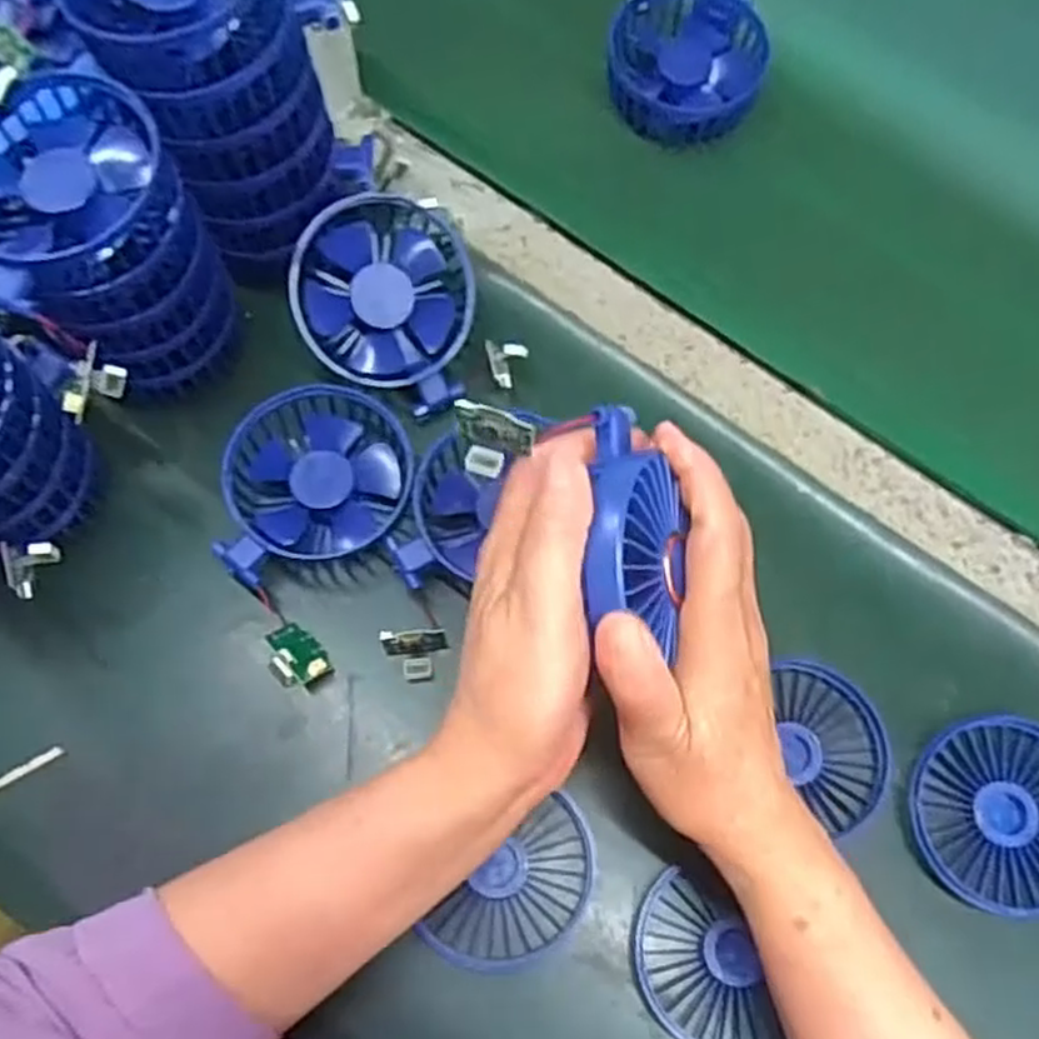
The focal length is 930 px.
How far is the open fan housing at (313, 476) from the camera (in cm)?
46.1
